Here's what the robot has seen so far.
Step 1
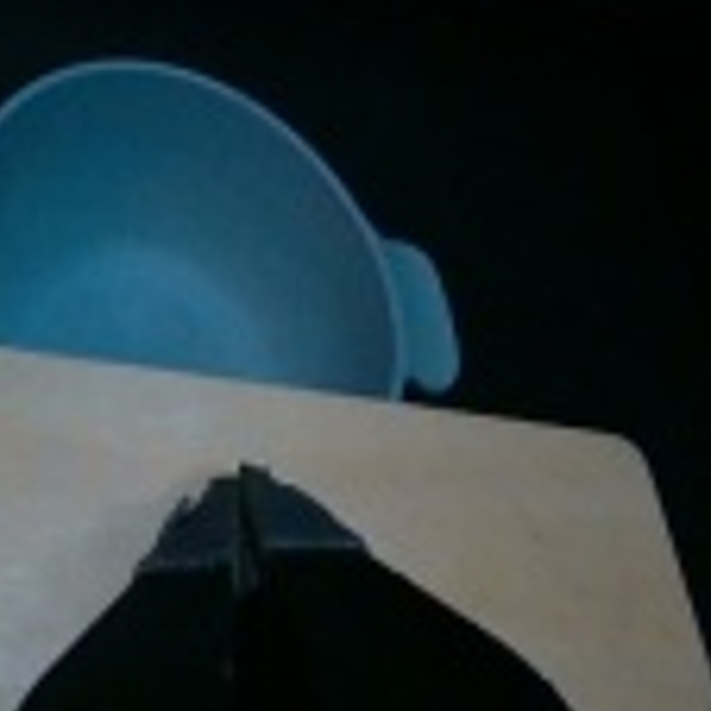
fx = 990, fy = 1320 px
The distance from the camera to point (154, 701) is 0.085 metres.
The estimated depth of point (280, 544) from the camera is 0.117 metres.
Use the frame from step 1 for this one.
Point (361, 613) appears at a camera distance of 0.101 metres.
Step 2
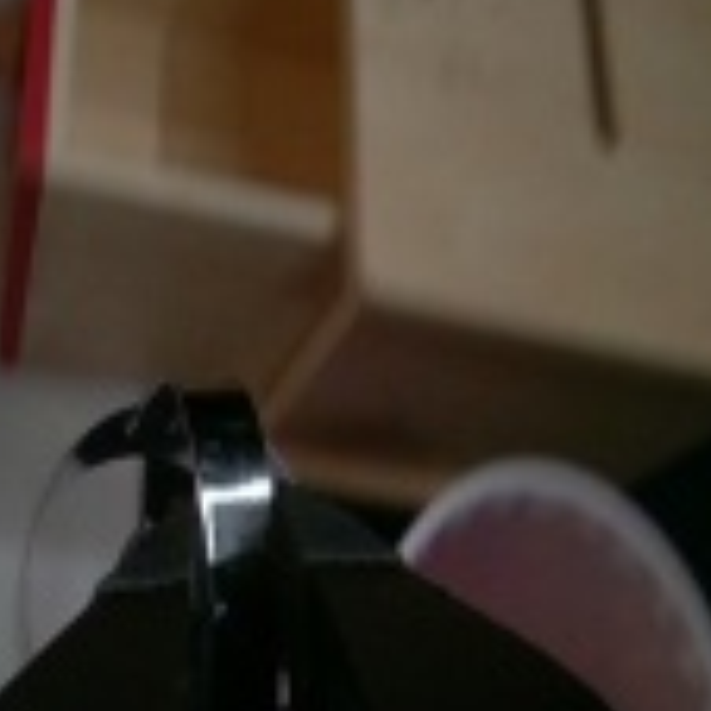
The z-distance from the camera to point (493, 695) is 0.088 metres.
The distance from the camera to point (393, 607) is 0.103 metres.
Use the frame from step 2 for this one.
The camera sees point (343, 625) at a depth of 0.099 metres.
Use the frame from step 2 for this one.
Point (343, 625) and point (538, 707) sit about 0.021 metres from each other.
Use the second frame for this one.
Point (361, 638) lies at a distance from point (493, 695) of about 0.015 metres.
